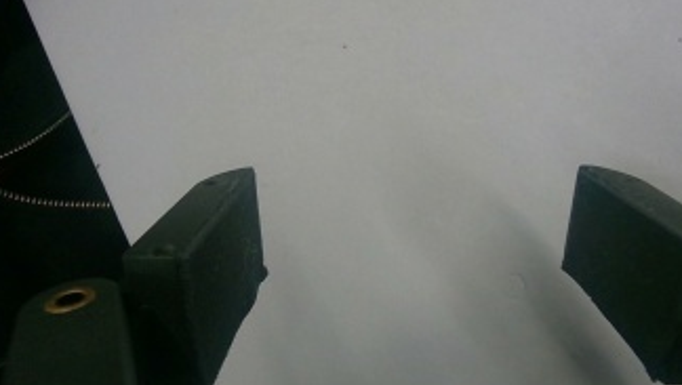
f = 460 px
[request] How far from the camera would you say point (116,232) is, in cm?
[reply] ~20.2cm
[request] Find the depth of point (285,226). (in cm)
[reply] ~16.2cm
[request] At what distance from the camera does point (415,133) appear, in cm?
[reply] ~15.4cm
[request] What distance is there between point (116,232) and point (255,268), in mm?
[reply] ~128mm
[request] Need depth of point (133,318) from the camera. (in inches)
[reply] ~2.7in
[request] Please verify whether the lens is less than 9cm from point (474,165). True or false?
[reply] false
